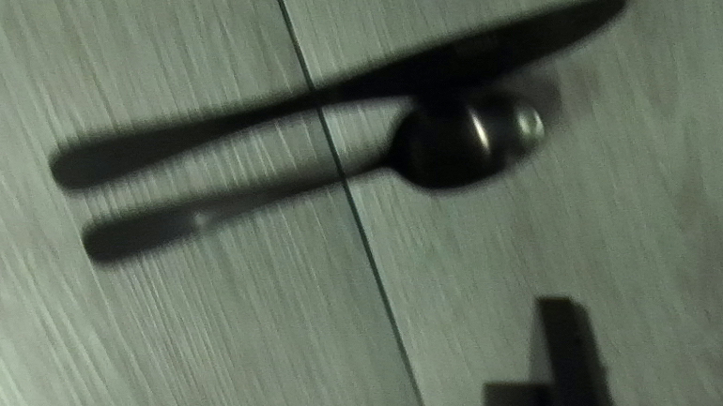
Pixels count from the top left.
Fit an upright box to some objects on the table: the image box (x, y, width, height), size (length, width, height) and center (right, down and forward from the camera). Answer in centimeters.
metal spoon: [84, 93, 460, 170], [19.0, 3.3, 2.1], [-2.1, -0.8, 41.7] cm

